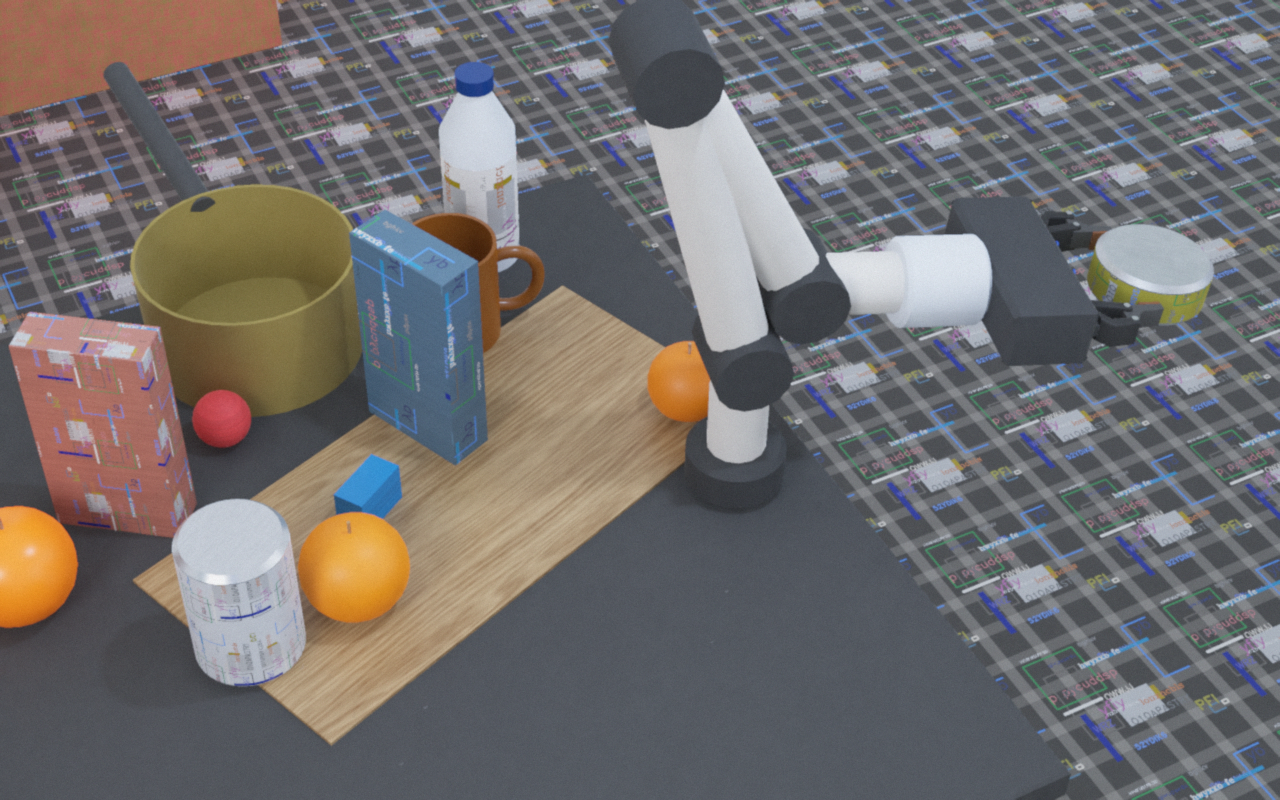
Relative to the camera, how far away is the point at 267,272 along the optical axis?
1586 mm

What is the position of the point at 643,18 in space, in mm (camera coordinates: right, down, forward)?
(2, -228, 1154)

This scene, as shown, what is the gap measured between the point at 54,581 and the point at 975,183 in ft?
7.121

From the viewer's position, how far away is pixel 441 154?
1543 mm

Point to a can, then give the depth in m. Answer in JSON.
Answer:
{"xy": [1151, 270], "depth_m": 1.371}

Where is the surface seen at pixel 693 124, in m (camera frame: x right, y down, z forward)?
(0.033, -0.168, 1.176)

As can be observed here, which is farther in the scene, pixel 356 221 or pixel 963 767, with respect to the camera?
pixel 356 221

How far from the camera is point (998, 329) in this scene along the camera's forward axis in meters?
1.335

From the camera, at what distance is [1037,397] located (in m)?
2.810

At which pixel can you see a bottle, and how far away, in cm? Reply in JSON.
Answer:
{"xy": [480, 156], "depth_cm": 152.0}

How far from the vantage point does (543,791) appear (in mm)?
1229

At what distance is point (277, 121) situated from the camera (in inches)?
129.25

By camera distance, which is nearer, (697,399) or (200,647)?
(200,647)

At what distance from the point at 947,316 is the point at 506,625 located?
0.374m

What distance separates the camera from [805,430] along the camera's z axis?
2753 mm

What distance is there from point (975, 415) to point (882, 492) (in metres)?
0.215

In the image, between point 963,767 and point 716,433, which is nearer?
point 963,767

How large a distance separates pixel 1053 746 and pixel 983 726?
44.87 inches

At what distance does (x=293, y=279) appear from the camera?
1588 mm
